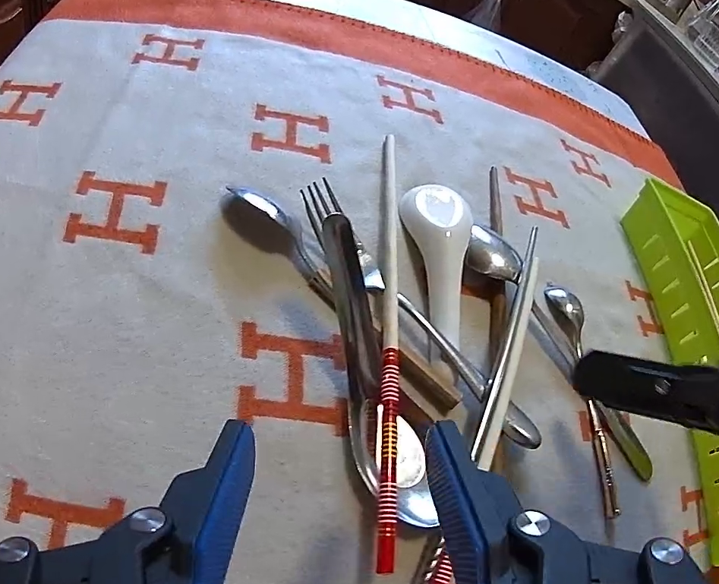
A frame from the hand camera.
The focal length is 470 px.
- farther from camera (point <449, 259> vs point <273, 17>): Point <273, 17>
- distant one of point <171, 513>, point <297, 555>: Point <297, 555>
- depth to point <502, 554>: 71 mm
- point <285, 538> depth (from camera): 152 mm
